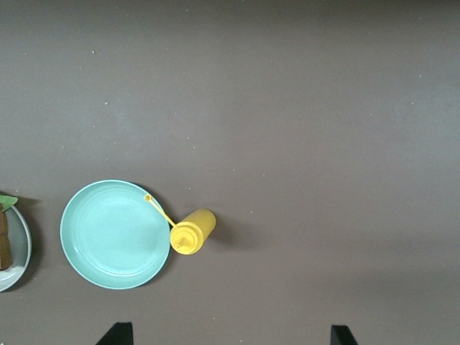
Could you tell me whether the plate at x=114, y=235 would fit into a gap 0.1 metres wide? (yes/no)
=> no
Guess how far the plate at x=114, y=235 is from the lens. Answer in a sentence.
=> Seen from the camera, the plate at x=114, y=235 lies at a depth of 0.609 metres.
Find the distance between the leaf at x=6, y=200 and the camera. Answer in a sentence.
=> From the viewpoint of this photo, the leaf at x=6, y=200 is 0.595 metres away.
